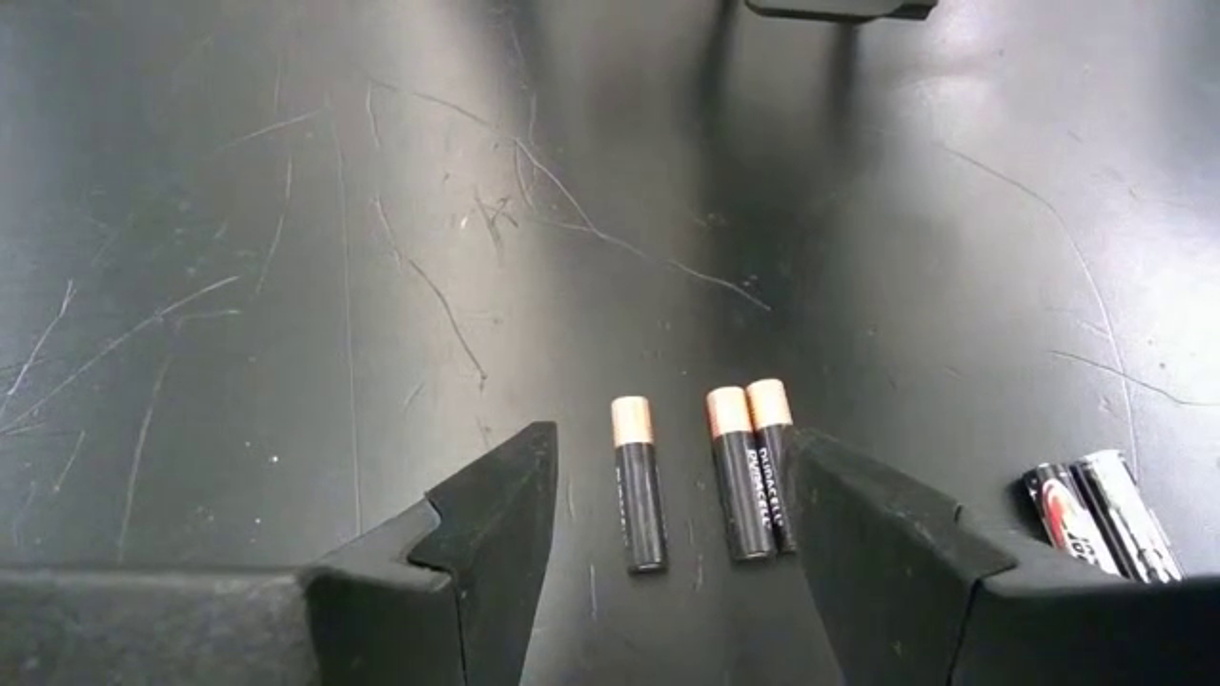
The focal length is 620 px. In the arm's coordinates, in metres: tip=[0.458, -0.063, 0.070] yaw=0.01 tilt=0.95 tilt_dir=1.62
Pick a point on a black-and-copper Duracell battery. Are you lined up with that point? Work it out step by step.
Black-and-copper Duracell battery: at (734, 454)
Where the gripper would land if lowered vertically: (670, 552)
Offset right in the image ~ 0.018 m
Offset up in the image ~ 0.024 m
Image right, in the arm's axes = (cos(yaw), sin(yaw)) = (cos(0.01), sin(0.01)) = (1.000, 0.010)
Image up, in the arm's axes = (-sin(yaw), cos(yaw)) = (-0.010, 1.000)
Move = offset right * image right + offset up * image up = 0.018 * (1.000, 0.010) + 0.024 * (-0.010, 1.000) = (0.018, 0.024) m
Target = tip + move = (0.458, -0.063) + (0.018, 0.024) = (0.476, -0.039) m
Distance to move = sqrt(0.018**2 + 0.024**2) = 0.030 m
Lined up (within 0.02 m)? 0.030 >= 0.02, so no
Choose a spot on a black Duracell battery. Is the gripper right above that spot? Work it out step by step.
Black Duracell battery: at (1129, 524)
Where the gripper would land if lowered vertically: (670, 552)
Offset right in the image ~ 0.116 m
Offset up in the image ~ 0.004 m
Image right, in the arm's axes = (cos(yaw), sin(yaw)) = (cos(0.01), sin(0.01)) = (1.000, 0.010)
Image up, in the arm's axes = (-sin(yaw), cos(yaw)) = (-0.010, 1.000)
Move = offset right * image right + offset up * image up = 0.116 * (1.000, 0.010) + 0.004 * (-0.010, 1.000) = (0.116, 0.005) m
Target = tip + move = (0.458, -0.063) + (0.116, 0.005) = (0.574, -0.058) m
Distance to move = sqrt(0.116**2 + 0.005**2) = 0.116 m
Lined up (within 0.02 m)? 0.116 >= 0.02, so no
